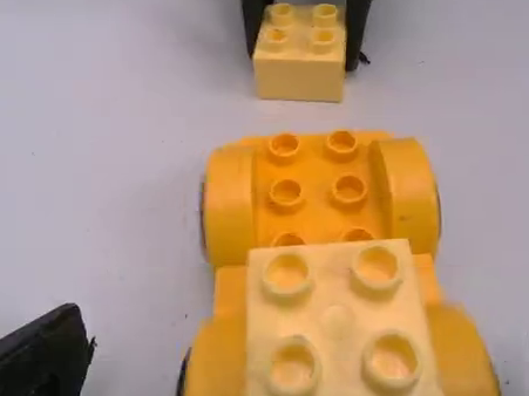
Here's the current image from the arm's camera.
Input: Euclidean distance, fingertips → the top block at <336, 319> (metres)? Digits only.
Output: 0.015
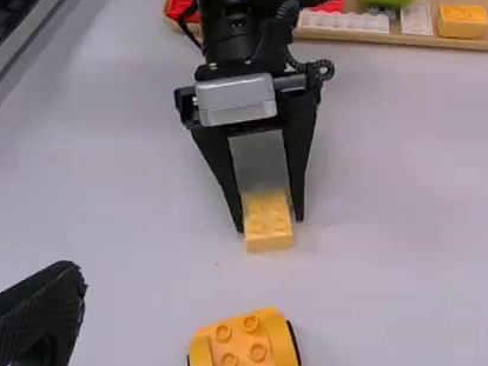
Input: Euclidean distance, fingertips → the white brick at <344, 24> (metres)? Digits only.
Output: 0.414
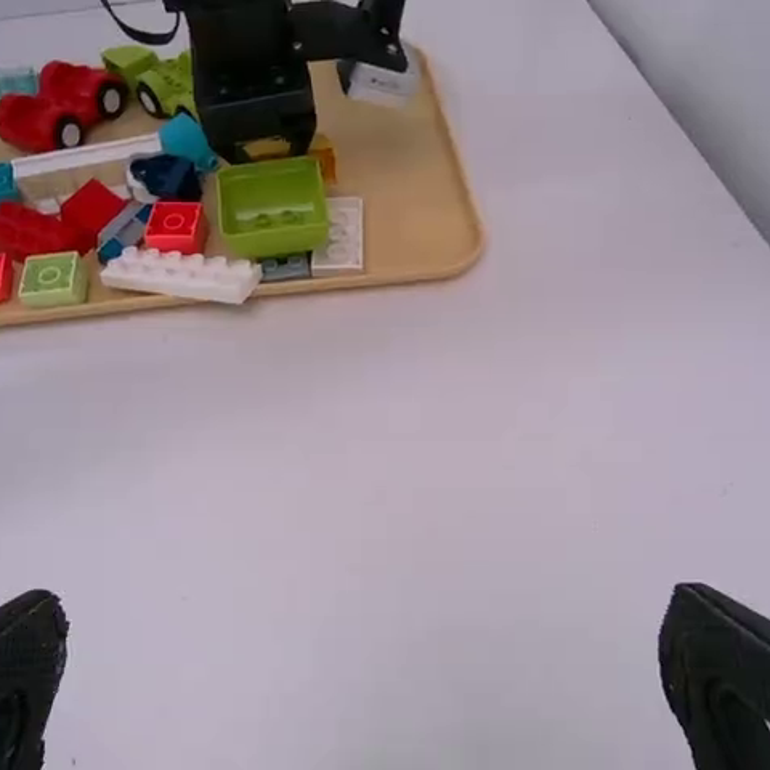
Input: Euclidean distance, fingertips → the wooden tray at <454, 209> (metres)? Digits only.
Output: 0.383
